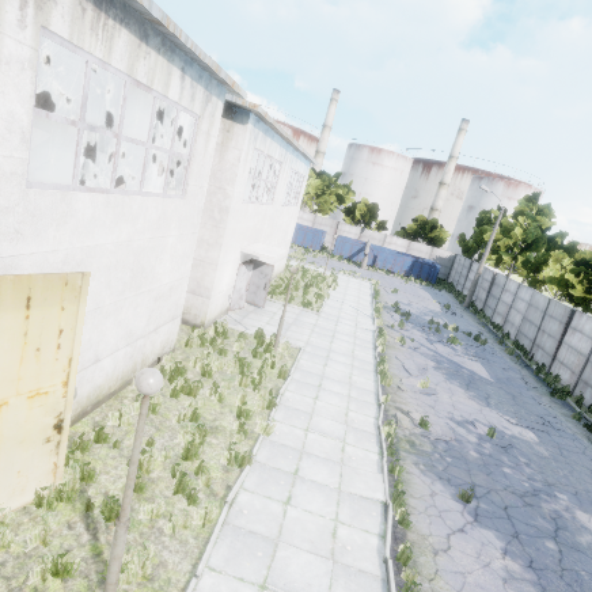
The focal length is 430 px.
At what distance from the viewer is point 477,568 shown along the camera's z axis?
8139mm

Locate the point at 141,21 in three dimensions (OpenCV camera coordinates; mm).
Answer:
(-2681, -4765, 7688)

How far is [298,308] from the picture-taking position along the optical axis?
76.1 feet

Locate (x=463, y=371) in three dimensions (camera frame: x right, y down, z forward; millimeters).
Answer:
(7784, 3518, 20171)

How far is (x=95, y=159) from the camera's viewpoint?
1300cm

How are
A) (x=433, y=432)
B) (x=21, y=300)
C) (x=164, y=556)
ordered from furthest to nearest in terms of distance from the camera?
1. (x=433, y=432)
2. (x=164, y=556)
3. (x=21, y=300)

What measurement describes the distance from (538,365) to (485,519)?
1618 centimetres

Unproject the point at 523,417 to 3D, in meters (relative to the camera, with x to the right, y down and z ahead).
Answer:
(8.57, 4.59, 16.33)

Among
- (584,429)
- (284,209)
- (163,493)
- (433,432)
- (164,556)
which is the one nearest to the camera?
(164,556)

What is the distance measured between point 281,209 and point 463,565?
65.4ft

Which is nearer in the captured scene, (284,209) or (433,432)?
(433,432)

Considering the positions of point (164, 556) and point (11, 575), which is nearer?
point (11, 575)

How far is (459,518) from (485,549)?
0.84 meters

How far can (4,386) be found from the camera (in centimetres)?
578

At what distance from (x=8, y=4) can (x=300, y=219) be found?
51.4 metres

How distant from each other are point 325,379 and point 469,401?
5956 mm

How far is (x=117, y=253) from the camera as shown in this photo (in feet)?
29.4

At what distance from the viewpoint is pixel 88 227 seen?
25.6 ft

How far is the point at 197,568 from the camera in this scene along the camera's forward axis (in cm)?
643

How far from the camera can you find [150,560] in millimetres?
6039

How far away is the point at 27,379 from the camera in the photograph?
19.8 feet

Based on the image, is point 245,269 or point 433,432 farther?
point 245,269

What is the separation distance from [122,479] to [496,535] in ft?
25.7
